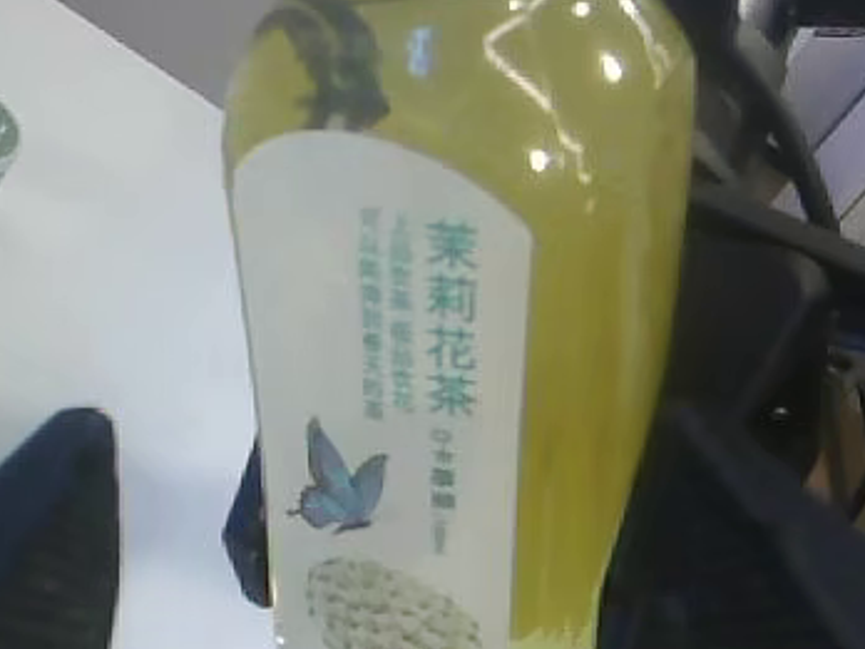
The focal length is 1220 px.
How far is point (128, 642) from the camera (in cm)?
46.8
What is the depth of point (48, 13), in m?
0.839
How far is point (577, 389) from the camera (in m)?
0.180
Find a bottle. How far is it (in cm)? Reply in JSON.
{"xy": [438, 359], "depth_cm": 17.5}
